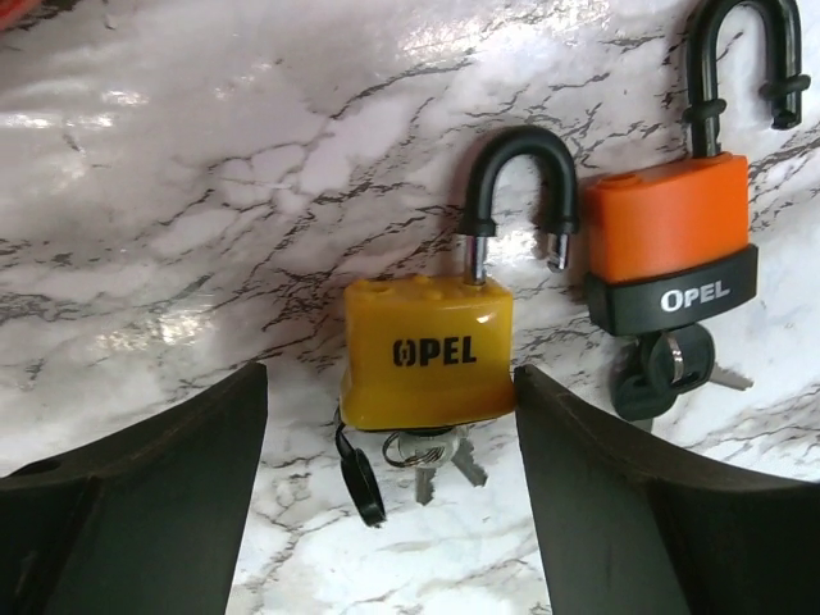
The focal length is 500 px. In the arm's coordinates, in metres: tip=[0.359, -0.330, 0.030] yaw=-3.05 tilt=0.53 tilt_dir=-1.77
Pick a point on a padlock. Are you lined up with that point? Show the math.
Padlock: at (428, 338)
Where the gripper would land: (392, 376)
Offset right in the picture ~ 0.008 m
Offset up in the picture ~ 0.018 m
Picture right, in the arm's axes = (cos(yaw), sin(yaw)) = (cos(-3.05), sin(-3.05)) = (-0.996, -0.091)
Picture up, in the arm's axes = (-sin(yaw), cos(yaw)) = (0.091, -0.996)
Move = offset right * picture right + offset up * picture up = 0.008 * (-0.996, -0.091) + 0.018 * (0.091, -0.996) = (-0.006, -0.019) m
Target = tip + move = (0.359, -0.330) + (-0.006, -0.019) = (0.353, -0.349) m
Distance to move = sqrt((-0.006)**2 + (-0.019)**2) = 0.01992 m
Lined up (within 0.02 m)? 0.01992 < 0.02, so yes
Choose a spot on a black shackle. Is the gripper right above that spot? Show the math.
Black shackle: at (533, 141)
Where the gripper would land: (392, 376)
Offset right in the picture ~ 0.038 m
Offset up in the picture ~ 0.066 m
Picture right, in the arm's axes = (cos(yaw), sin(yaw)) = (cos(-3.05), sin(-3.05)) = (-0.996, -0.091)
Picture up, in the arm's axes = (-sin(yaw), cos(yaw)) = (0.091, -0.996)
Move = offset right * picture right + offset up * picture up = 0.038 * (-0.996, -0.091) + 0.066 * (0.091, -0.996) = (-0.032, -0.069) m
Target = tip + move = (0.359, -0.330) + (-0.032, -0.069) = (0.327, -0.399) m
Distance to move = sqrt((-0.032)**2 + (-0.069)**2) = 0.076 m
Lined up (within 0.02 m)? 0.076 >= 0.02, so no
